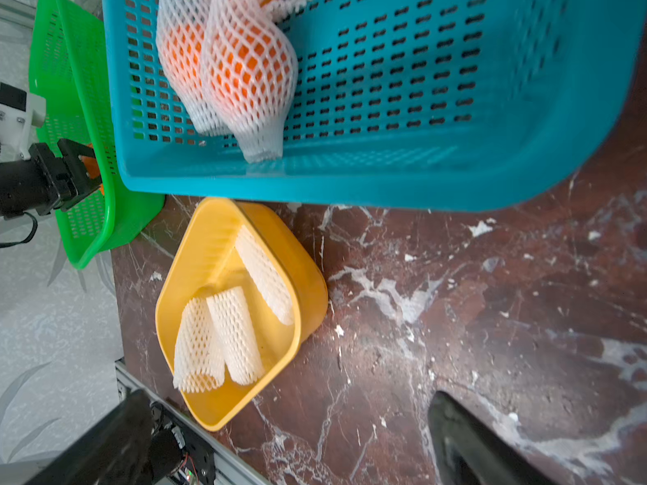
**camera to point 560,463 distance pls
A. 5 cm
B. 20 cm
C. 10 cm
D. 37 cm**
B.

**please estimate depth for point 172,299
A. 34 cm
B. 62 cm
C. 19 cm
D. 10 cm**
A.

**Please tell me the depth of point 206,35 as seen from the camera.
A. 12 cm
B. 21 cm**
B.

**Find the depth of point 63,150.
A. 14 cm
B. 31 cm
C. 67 cm**
B.

**Pick the nearer of point 138,121 and point 543,416.
A. point 138,121
B. point 543,416**
B.

